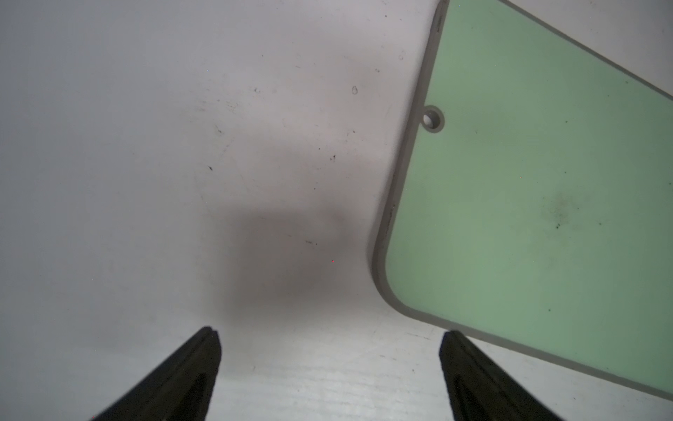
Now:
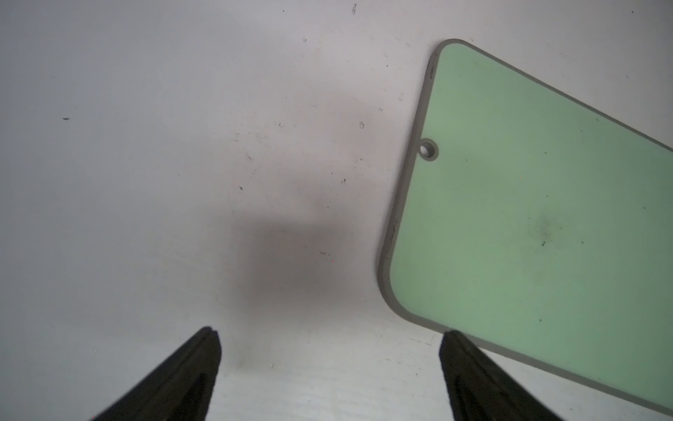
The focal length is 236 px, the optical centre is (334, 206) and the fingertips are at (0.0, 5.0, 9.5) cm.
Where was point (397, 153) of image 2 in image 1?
[395, 123]
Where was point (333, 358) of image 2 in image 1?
[322, 357]
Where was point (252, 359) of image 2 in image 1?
[232, 363]
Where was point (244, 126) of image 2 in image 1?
[212, 92]
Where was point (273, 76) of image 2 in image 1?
[247, 28]
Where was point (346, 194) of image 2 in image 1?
[336, 174]
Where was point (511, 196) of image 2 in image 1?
[525, 172]
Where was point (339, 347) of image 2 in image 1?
[328, 346]
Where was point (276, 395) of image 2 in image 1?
[258, 399]
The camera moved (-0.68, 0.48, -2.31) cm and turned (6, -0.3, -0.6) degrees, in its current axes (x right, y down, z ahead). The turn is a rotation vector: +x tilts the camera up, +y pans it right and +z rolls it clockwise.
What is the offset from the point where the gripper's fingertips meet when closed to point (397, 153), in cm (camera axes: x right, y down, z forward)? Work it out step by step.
Same point in image 1: (395, 123)
Lens distortion: small
With the camera's turn undone = (395, 123) rotated by (-6, 0.3, 0.6) degrees = (395, 150)
Parallax in y = 150 - 153 = -3 px, too small to triangulate
Depth ~ 18.9 cm
Right of the camera ~ 5.0 cm
Down from the camera ~ -4.0 cm
Offset = (right, down, depth) - fingertips = (5.0, -4.0, 18.9) - (0.0, 5.0, 9.5) = (5.0, -9.0, 9.4) cm
Between the fingers? no
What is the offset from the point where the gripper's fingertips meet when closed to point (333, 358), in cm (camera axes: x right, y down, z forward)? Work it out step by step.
Same point in image 1: (322, 357)
Lens distortion: small
With the camera's turn undone = (322, 357) rotated by (-6, 0.3, 0.6) degrees = (321, 394)
Parallax in y = 394 - 358 = 36 px
Pixels from centre = 394 - 206 = 188 px
Depth = (focal length * move down - pixels from centre * move ahead) / parallax = (236 * 0.48 - 188 * (-2.31)) / 36 = (113.28 - (-434.28)) / 36 = 547.56 / 36 = 15.2 cm
Right of the camera ~ 0.0 cm
Down from the camera ~ 9.1 cm
Offset = (right, down, depth) - fingertips = (0.0, 9.1, 15.2) - (0.0, 5.0, 9.5) = (0.0, 4.1, 5.7) cm
Between the fingers? no
